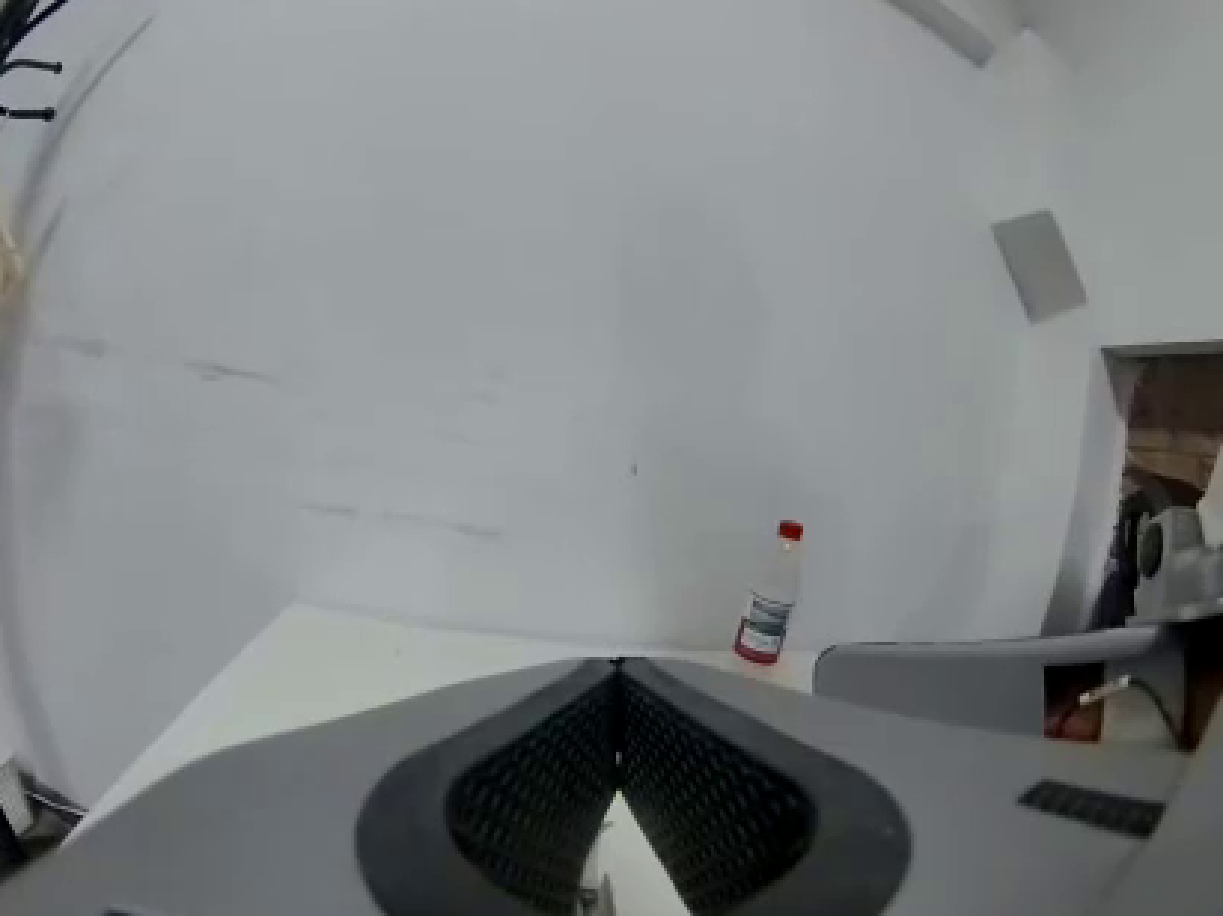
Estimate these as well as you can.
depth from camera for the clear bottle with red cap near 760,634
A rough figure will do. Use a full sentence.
In camera coordinates, the clear bottle with red cap near 760,634 has a depth of 558 mm.

